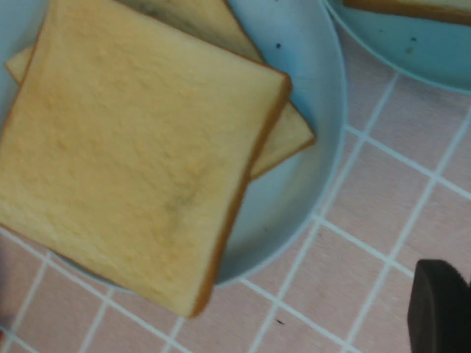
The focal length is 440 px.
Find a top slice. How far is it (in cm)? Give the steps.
Location: (146, 109)
Edges: (13, 104), (242, 195)
Apparent span = sqrt((242 - 13)**2 + (195 - 104)**2) = 246 px
True span ~ 12.5 cm
Depth = focal length * true span / apparent span = 440 * 12.5 / 246 = 22.4 cm
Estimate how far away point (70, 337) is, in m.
0.252
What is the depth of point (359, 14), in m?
0.238
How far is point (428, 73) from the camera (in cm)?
22.9
